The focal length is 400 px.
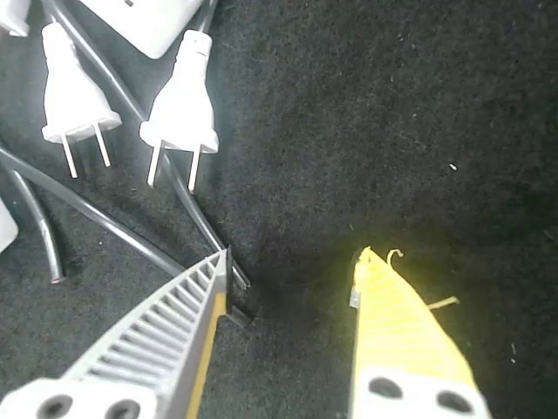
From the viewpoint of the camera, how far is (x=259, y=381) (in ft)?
0.433

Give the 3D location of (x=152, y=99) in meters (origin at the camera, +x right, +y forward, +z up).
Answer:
(-0.041, 0.139, 0.036)

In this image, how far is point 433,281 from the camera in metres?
0.121

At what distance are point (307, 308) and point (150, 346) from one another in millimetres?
62

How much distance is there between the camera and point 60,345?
148 millimetres

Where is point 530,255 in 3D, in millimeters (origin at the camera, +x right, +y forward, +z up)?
(77, 117, -15)

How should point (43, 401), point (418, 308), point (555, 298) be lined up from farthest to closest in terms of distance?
point (555, 298) → point (418, 308) → point (43, 401)

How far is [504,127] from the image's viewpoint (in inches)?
4.69

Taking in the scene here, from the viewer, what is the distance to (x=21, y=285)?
0.499 ft

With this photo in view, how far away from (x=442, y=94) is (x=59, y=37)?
0.128 meters

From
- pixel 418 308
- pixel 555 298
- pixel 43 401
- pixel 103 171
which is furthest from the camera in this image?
pixel 103 171

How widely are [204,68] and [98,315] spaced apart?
0.095 metres

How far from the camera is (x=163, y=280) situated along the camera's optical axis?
0.459 feet

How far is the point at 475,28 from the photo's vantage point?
122 mm

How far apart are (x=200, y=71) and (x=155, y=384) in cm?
9.5

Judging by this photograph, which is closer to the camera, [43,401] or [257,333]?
[43,401]

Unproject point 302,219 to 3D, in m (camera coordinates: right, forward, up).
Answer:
(0.011, 0.130, -0.005)

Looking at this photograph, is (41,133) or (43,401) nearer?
(43,401)

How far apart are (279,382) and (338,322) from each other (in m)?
0.028

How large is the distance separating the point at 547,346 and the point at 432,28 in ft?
0.331

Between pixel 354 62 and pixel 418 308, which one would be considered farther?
pixel 354 62

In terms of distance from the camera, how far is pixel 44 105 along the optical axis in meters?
0.148

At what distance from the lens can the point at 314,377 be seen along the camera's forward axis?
0.128 meters
